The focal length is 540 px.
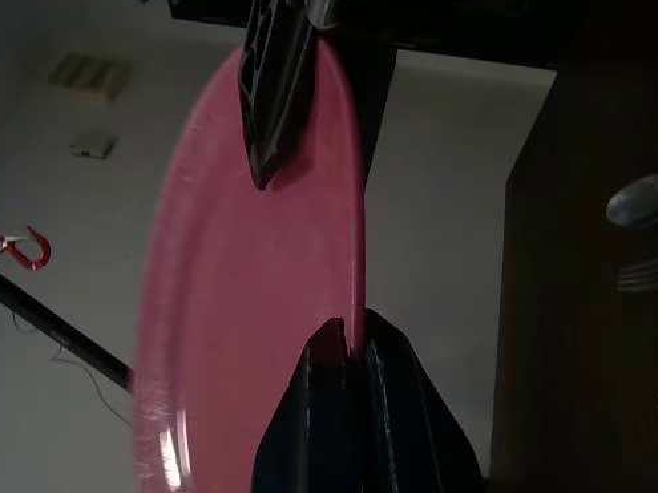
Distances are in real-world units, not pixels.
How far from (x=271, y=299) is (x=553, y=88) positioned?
0.673 meters

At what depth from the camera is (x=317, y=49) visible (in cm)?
13.9

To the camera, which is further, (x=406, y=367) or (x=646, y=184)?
(x=646, y=184)

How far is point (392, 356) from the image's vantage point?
0.086m

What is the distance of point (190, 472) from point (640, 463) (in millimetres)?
315

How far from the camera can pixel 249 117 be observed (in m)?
0.151

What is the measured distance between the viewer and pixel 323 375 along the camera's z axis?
3.29 inches

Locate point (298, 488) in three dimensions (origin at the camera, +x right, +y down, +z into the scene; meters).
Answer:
(-0.004, 0.031, 0.068)

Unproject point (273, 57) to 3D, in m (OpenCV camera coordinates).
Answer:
(-0.015, -0.050, 0.144)

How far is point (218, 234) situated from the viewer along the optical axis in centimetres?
21.5

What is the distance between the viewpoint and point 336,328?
3.84 inches

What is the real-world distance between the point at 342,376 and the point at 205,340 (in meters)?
0.142

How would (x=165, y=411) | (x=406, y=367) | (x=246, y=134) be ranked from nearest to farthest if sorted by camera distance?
(x=406, y=367) < (x=246, y=134) < (x=165, y=411)

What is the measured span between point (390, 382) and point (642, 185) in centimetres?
40.9

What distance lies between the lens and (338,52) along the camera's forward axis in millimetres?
137

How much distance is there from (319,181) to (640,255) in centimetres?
37.7

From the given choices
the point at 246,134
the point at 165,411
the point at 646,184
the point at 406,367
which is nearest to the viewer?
the point at 406,367

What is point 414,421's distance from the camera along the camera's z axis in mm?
76

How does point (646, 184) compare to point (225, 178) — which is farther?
point (646, 184)

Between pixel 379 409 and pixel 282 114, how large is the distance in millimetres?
95

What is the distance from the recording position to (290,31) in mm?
141

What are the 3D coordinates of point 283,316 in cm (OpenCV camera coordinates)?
(-1.3, 2.0, 15.4)
